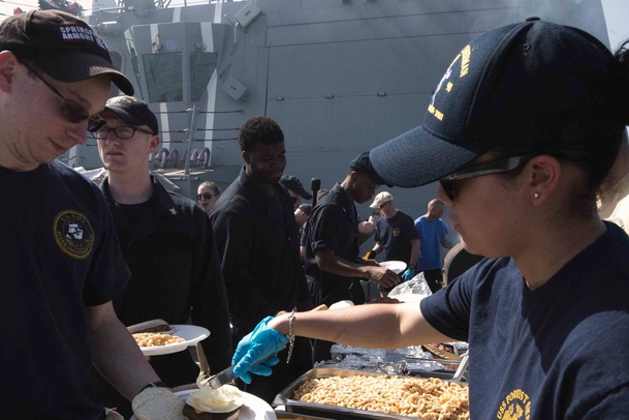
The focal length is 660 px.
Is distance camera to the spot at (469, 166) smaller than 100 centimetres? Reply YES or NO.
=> YES
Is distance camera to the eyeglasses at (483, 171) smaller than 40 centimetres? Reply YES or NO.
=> NO
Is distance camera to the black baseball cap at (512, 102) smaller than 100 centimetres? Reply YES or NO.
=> YES
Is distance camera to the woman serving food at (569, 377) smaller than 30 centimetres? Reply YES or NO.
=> NO
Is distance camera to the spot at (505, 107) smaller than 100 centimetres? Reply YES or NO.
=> YES
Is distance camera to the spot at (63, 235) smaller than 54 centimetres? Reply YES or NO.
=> NO
